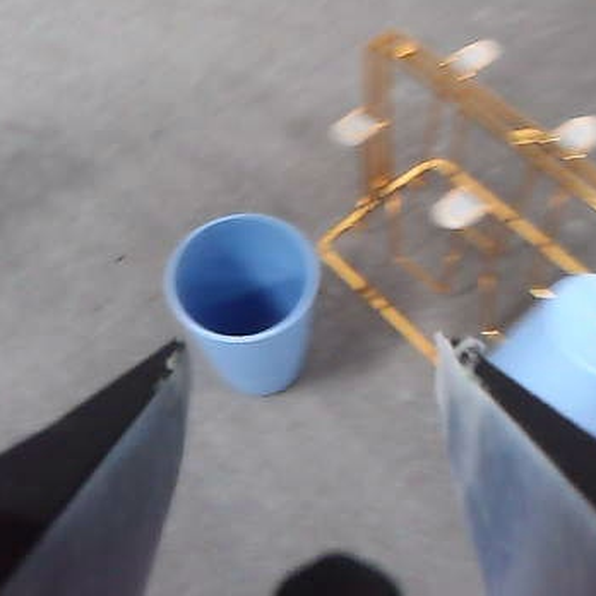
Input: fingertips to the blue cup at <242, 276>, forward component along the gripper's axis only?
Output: 32.3 centimeters
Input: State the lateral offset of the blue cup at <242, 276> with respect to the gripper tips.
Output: left by 5.3 centimeters
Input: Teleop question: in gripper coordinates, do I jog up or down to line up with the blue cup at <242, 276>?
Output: down
